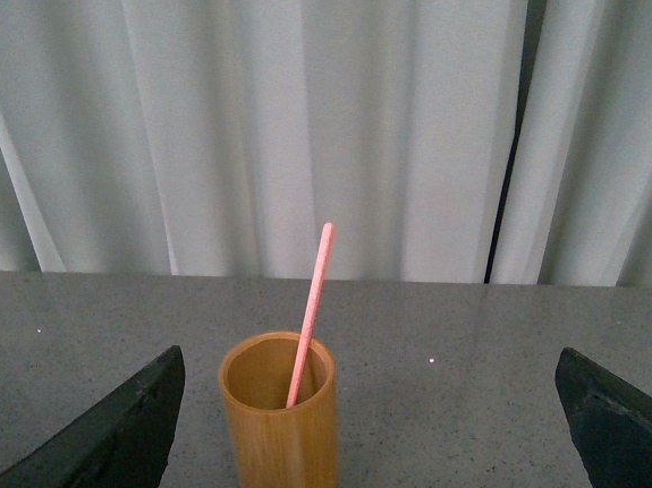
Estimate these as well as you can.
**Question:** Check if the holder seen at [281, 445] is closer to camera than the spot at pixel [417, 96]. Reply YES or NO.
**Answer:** YES

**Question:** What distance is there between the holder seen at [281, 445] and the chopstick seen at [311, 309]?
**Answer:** Around 9.5 cm

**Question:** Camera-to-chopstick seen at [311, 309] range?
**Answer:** Around 33.1 cm

